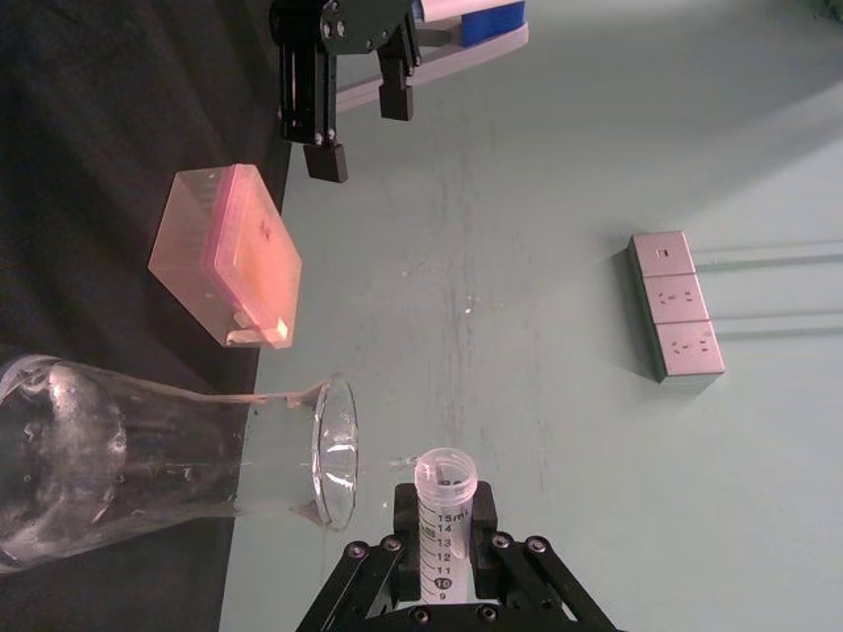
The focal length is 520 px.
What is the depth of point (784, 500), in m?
0.695
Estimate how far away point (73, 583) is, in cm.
24.7
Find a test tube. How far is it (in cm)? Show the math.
Pixel: (445, 473)
Edges: (419, 526), (469, 526)
Apparent size = 469 - 419 = 50 px
Actual size ≈ 1.4 cm
Depth = focal length * actual size / apparent size = 520 * 1.4 / 50 = 14.6 cm
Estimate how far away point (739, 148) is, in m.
0.965
